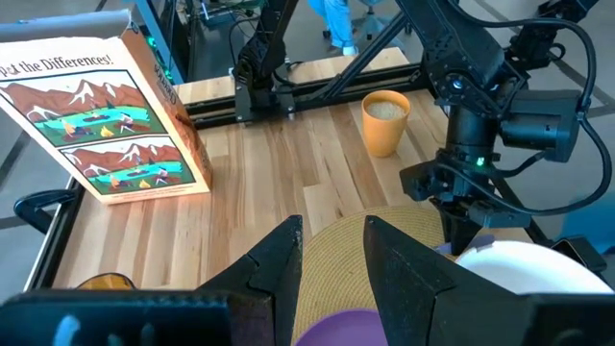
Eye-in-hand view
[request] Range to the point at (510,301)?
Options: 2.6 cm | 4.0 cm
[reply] 4.0 cm
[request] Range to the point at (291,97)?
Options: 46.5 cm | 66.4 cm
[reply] 66.4 cm
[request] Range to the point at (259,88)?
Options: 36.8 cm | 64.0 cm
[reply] 64.0 cm
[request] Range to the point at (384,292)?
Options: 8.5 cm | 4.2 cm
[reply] 8.5 cm
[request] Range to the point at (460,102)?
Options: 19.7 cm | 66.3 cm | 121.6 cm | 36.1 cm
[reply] 36.1 cm
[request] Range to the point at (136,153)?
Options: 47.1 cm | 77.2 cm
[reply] 47.1 cm
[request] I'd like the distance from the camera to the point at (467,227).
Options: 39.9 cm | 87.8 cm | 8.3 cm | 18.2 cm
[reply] 39.9 cm
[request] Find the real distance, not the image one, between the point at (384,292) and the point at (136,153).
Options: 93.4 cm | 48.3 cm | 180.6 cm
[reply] 48.3 cm
